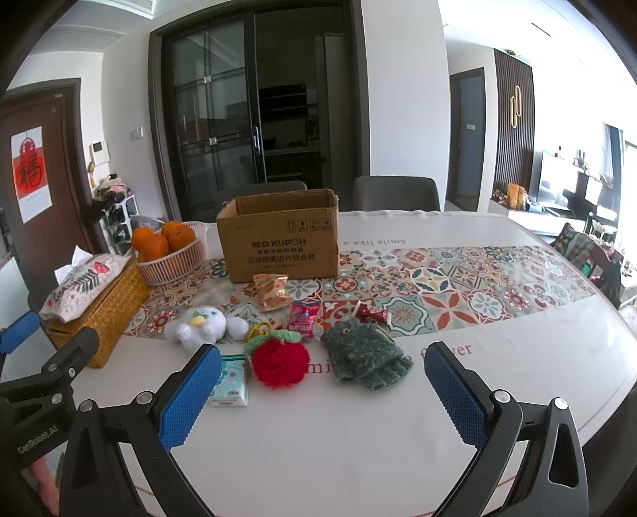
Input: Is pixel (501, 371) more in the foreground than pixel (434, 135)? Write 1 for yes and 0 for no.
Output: 1
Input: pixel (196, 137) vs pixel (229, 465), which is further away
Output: pixel (196, 137)
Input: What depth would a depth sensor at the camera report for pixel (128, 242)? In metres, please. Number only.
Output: 1.490
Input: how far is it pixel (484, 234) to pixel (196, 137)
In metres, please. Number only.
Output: 1.857
